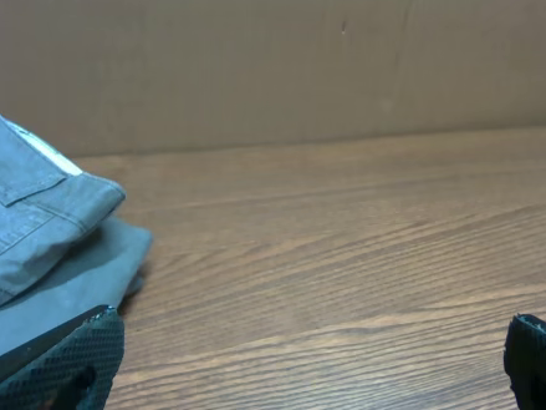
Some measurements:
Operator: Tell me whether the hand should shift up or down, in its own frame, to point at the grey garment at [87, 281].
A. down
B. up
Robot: A
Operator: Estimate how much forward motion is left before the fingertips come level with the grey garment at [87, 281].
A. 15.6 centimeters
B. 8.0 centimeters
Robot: A
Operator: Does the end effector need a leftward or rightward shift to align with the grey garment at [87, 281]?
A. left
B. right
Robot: A
